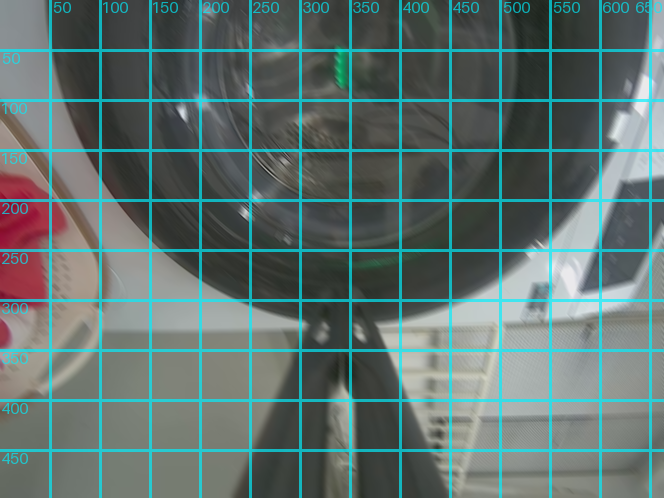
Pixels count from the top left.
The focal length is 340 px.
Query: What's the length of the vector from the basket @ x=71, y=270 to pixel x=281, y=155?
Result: 29.1 cm
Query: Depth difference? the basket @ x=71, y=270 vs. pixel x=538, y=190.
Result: 9.9 cm
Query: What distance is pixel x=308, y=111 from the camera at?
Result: 34.6 cm
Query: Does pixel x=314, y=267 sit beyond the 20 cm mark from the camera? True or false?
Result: true
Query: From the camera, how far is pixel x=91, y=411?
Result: 56.2 cm
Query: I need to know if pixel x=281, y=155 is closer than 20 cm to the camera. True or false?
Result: false
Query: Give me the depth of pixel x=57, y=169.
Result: 36.8 cm
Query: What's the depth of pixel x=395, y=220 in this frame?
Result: 37.1 cm
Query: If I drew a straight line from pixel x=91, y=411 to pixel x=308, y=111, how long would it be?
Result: 59.6 cm
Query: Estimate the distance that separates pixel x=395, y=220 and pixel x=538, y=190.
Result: 13.9 cm
